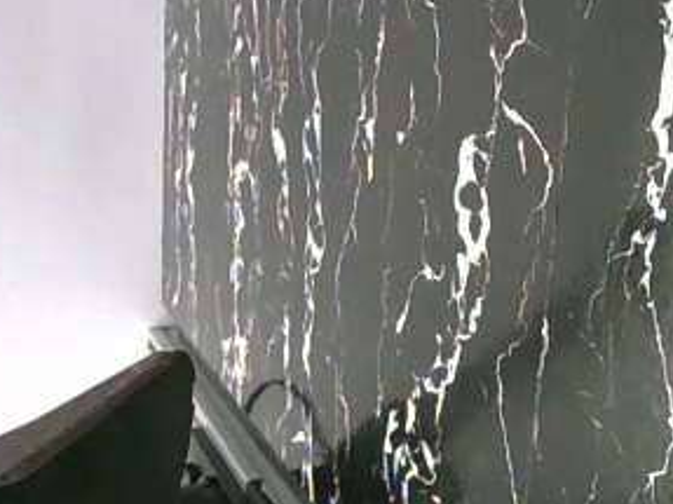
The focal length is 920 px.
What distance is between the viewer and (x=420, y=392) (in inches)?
14.00

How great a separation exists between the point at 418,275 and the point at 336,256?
8.8cm

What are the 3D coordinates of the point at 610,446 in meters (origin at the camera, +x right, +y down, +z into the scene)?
(0.076, 0.054, 0.245)

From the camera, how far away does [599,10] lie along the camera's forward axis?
0.806ft

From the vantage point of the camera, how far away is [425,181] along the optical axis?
1.142 ft

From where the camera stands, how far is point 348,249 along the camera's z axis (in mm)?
424

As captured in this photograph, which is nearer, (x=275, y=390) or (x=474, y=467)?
(x=474, y=467)

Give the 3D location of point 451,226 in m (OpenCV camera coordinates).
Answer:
(0.042, -0.009, 0.328)

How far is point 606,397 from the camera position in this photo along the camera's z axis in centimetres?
24.7

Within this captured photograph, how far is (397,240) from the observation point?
37.3 centimetres

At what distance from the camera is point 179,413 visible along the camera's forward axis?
14.6 cm

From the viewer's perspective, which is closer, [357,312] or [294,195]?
[357,312]

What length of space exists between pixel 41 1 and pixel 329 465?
522mm

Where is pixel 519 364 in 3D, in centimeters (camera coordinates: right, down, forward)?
(5.9, 3.6, 28.9)

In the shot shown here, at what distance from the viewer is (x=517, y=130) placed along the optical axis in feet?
0.937

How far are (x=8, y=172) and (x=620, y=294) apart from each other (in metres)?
0.683

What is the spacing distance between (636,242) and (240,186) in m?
0.384

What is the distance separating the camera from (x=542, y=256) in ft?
0.900

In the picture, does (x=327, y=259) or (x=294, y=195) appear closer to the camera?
(x=327, y=259)

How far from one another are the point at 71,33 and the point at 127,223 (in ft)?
0.561

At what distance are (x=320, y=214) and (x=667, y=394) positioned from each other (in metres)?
0.255

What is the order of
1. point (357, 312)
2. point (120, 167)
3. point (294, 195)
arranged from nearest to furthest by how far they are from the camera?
point (357, 312), point (294, 195), point (120, 167)

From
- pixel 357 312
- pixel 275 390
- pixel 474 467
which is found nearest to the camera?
pixel 474 467
